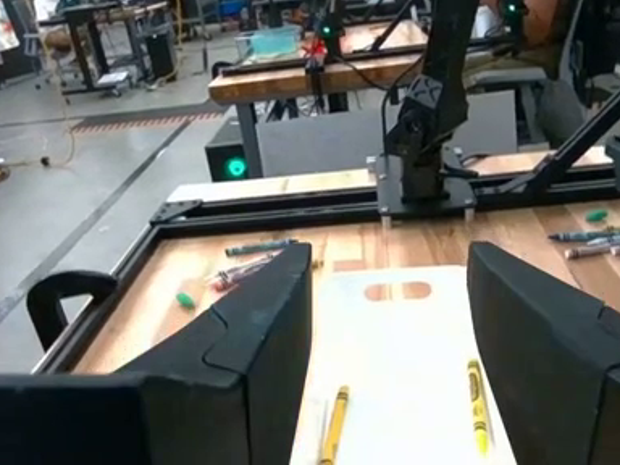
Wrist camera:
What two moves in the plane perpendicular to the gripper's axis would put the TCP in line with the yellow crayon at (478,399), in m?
0.091 m right and 0.243 m down.
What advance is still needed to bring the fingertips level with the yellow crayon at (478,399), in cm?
22.4 cm.
